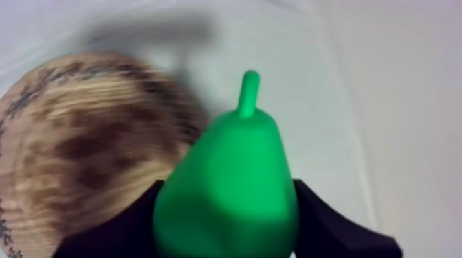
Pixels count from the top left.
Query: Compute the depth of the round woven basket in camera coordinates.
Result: 25.7 cm
